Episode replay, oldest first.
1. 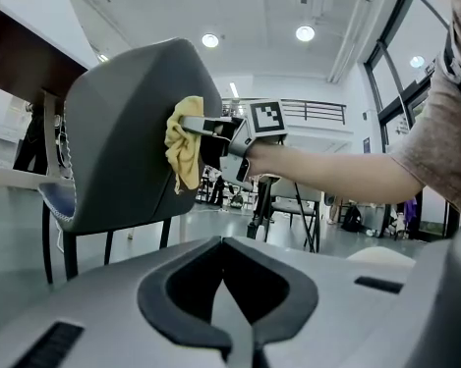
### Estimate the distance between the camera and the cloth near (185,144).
approx. 0.27 m

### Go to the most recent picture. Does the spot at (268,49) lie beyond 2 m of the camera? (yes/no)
yes

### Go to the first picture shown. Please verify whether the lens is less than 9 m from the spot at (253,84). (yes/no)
yes

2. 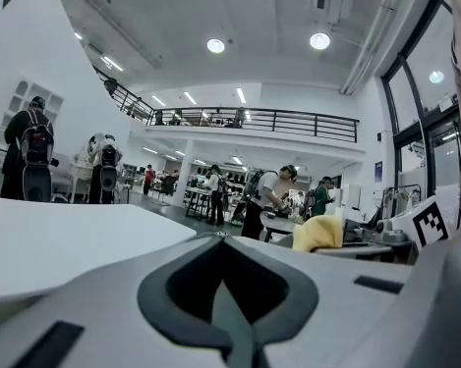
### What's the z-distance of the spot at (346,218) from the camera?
approx. 3.52 m

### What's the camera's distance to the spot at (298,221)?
approx. 1.80 m

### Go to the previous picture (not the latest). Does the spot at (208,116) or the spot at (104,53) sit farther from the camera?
the spot at (104,53)

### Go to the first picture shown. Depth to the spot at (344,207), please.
approx. 3.49 m

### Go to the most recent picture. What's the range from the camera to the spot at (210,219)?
approx. 4.01 m

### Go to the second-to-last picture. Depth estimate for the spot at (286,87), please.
approx. 4.49 m

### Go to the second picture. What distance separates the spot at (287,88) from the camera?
approx. 4.36 m

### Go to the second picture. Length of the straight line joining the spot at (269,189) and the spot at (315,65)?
approx. 4.94 m

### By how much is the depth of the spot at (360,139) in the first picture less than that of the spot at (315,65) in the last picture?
0.52 m

